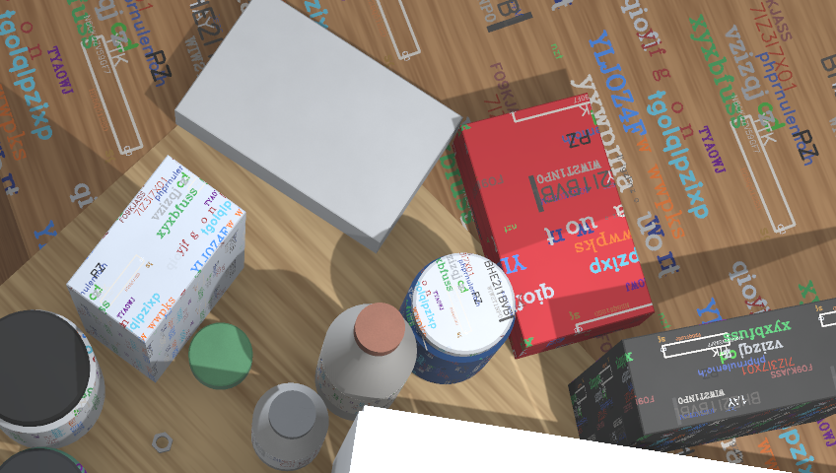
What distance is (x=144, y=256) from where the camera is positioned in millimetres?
1320

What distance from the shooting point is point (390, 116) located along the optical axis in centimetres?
150.4

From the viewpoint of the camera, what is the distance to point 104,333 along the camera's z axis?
1421mm

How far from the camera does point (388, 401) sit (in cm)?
143.4

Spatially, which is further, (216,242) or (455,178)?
(455,178)

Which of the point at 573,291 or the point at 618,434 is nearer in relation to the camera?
the point at 618,434

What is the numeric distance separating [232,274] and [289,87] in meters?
0.138

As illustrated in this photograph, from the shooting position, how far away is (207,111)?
58.79 inches

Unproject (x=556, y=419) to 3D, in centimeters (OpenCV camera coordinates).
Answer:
(9.8, 12.9, 151.4)

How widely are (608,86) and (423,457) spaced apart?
0.461m

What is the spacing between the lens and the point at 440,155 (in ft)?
5.009

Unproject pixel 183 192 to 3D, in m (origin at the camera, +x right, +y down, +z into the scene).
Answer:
(-0.145, -0.027, 1.330)

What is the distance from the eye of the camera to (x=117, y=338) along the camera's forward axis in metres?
1.394

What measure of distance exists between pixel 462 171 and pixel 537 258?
9.6 cm

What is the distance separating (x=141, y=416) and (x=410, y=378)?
18.9cm

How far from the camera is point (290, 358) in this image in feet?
4.941

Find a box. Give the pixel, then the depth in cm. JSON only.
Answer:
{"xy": [712, 380], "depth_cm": 130.7}
